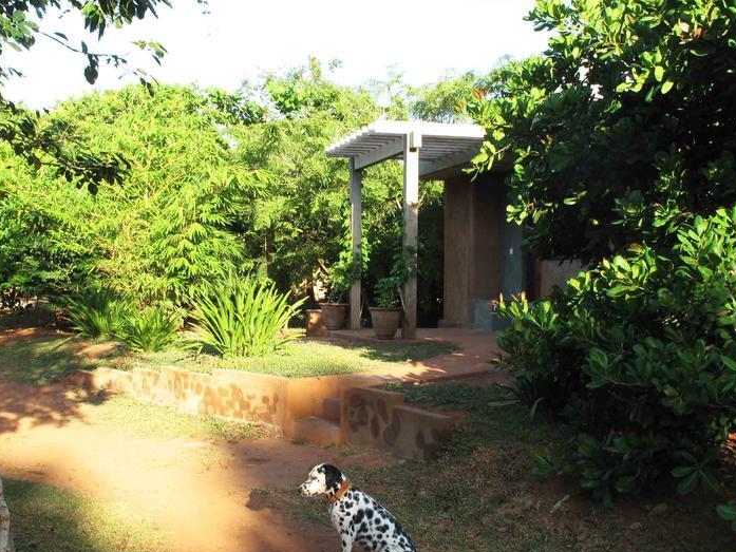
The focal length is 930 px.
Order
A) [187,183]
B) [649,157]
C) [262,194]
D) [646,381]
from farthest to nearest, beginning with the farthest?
[262,194] → [187,183] → [649,157] → [646,381]

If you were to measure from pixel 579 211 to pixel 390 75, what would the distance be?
82.5 feet

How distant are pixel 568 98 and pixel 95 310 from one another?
10646 mm

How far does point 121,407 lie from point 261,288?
2471 millimetres

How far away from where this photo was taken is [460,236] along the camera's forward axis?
16.0 metres

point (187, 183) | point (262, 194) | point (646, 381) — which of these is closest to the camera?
point (646, 381)

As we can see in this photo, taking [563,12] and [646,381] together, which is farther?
[563,12]

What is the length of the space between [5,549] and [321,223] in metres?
15.6

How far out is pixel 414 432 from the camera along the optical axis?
8.33m

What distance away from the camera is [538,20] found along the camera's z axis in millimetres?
6792

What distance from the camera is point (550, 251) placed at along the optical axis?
7482 millimetres

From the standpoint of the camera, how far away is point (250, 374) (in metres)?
10.5

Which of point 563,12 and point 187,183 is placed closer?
point 563,12

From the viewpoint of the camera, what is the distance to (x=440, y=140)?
14357 millimetres

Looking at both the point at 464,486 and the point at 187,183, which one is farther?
the point at 187,183

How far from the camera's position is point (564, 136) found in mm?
6762

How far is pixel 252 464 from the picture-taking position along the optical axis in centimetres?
849

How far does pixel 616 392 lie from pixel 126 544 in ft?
10.8

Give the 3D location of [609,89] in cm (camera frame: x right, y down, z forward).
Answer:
(166, -128, 662)

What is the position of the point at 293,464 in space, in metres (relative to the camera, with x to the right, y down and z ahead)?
(-0.69, 1.74, 8.51)

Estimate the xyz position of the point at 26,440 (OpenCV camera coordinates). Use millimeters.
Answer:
(-3493, 1685, 9298)

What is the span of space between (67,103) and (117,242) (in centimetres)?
1357

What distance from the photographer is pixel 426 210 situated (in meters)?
18.0
